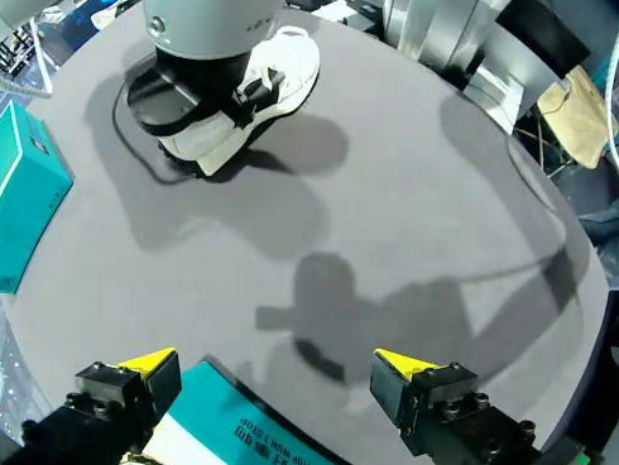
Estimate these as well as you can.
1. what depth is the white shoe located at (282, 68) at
Somewhere near 322 mm.
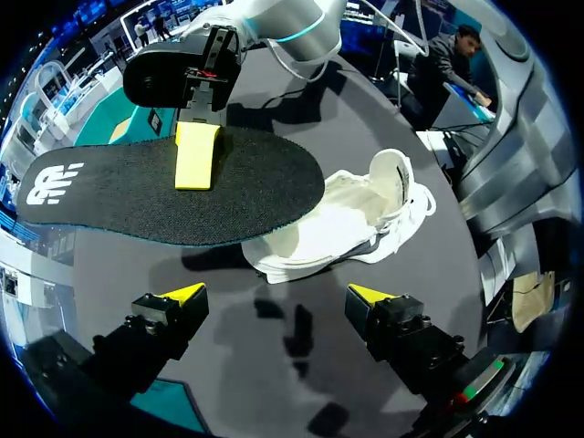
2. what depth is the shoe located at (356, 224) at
Somewhere near 281 mm.
